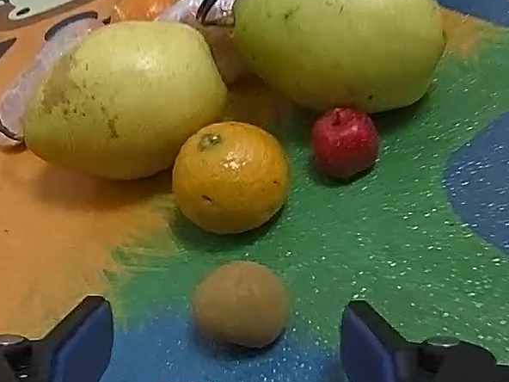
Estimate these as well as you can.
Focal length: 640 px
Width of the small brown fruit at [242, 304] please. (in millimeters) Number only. 28
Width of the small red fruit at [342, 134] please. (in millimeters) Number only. 24
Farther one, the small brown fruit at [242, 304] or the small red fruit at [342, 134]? small red fruit
